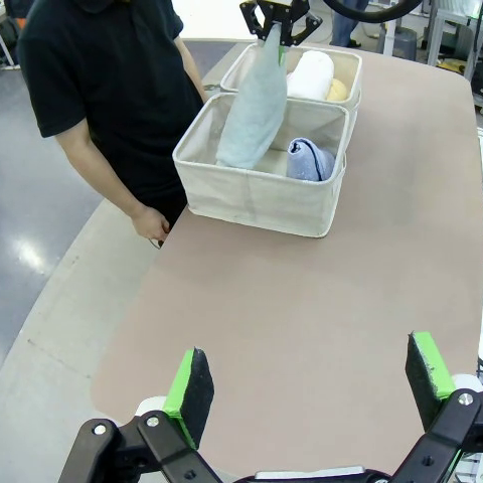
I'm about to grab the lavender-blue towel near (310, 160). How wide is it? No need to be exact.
around 6 cm
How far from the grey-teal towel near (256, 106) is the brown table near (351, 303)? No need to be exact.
around 36 cm
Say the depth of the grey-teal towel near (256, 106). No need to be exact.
around 55 cm
